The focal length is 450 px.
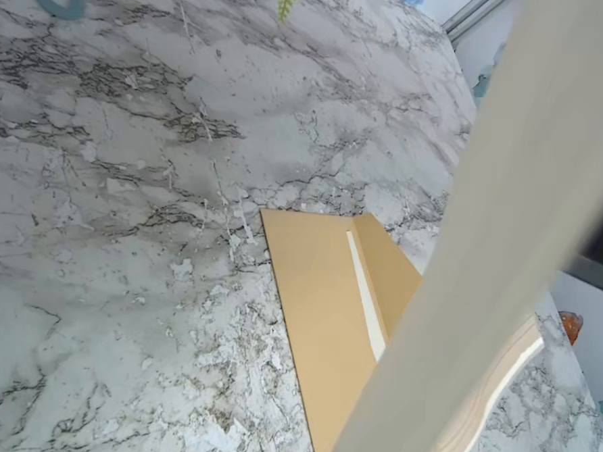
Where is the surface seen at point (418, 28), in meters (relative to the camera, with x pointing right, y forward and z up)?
(0.194, 0.753, 0.305)

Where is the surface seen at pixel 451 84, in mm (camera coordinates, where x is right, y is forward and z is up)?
(253, 762, 222)

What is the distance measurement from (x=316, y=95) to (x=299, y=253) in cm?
18.1

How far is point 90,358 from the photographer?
0.229 metres

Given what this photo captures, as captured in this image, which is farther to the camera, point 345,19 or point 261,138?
point 345,19

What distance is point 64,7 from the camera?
29.7cm

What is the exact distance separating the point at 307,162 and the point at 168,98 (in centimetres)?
13.6

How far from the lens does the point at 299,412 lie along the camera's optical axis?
304 millimetres

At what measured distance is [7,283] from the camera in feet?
0.709

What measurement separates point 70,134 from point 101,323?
10.7 cm

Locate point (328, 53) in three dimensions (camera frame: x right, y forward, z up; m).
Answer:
(0.031, 0.515, 0.182)

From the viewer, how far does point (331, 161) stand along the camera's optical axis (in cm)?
43.8

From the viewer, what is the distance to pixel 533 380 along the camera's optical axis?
55.4cm

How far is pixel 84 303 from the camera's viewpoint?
0.775 ft

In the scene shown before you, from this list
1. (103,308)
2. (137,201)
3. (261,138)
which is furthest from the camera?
(261,138)

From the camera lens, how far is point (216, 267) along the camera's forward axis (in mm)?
302

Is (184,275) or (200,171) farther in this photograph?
(200,171)

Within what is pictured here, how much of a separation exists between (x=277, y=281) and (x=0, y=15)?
229mm

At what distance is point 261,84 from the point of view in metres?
0.410

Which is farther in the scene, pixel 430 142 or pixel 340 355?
pixel 430 142

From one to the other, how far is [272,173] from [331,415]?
0.179 m

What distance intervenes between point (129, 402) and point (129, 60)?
0.213 metres

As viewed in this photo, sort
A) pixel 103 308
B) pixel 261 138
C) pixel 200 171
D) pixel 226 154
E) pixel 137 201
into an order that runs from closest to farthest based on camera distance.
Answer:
1. pixel 103 308
2. pixel 137 201
3. pixel 200 171
4. pixel 226 154
5. pixel 261 138
